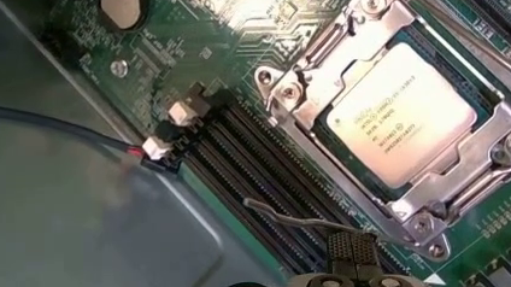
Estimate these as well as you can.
Query: Estimate the width of the small square silver cpu: is it above 1.1 inches? Write 1 for yes and 0 for no.
Result: 1
Query: In which horizontal direction must the small square silver cpu be translated to be centred in the frame?
Result: left
